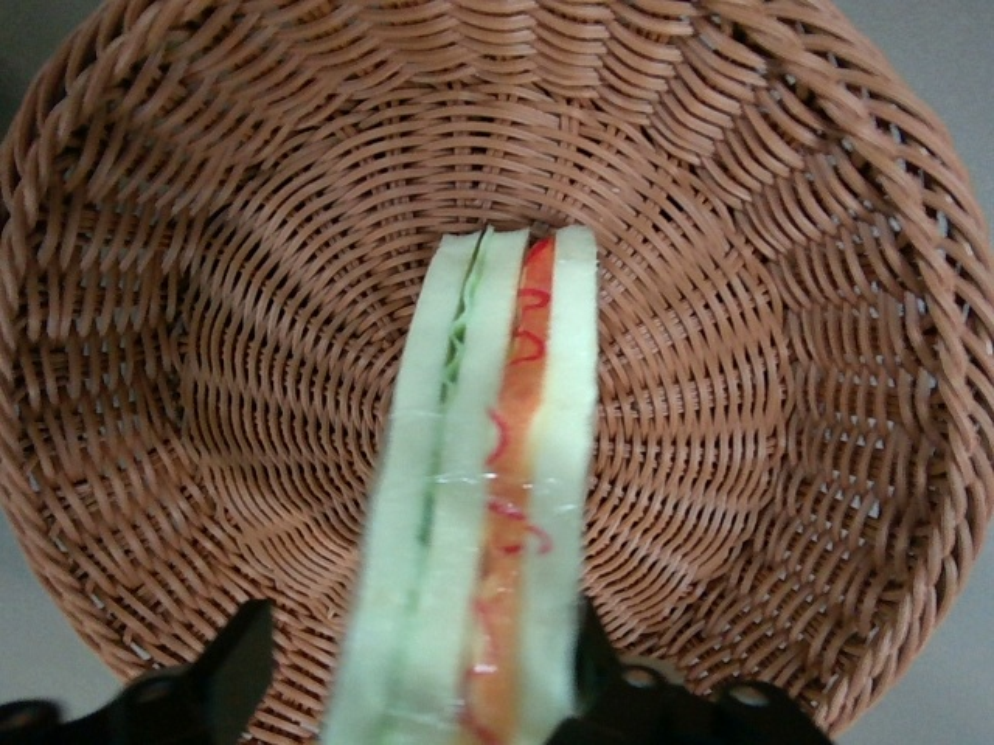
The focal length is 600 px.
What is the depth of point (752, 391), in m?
0.198
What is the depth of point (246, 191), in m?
0.189
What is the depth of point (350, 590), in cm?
23.4
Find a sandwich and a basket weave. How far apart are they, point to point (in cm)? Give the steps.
Sandwich: pixel (421, 658), depth ≈ 13.2 cm
Basket weave: pixel (201, 356), depth ≈ 20.9 cm
Offset across the image ≈ 11.2 cm
Depth offset = 20.9 − 13.2 = 7.7 cm
Straight-line distance = √(offset across the image² + depth offset²) = √(11.2² + 7.7²) = 13.6 cm
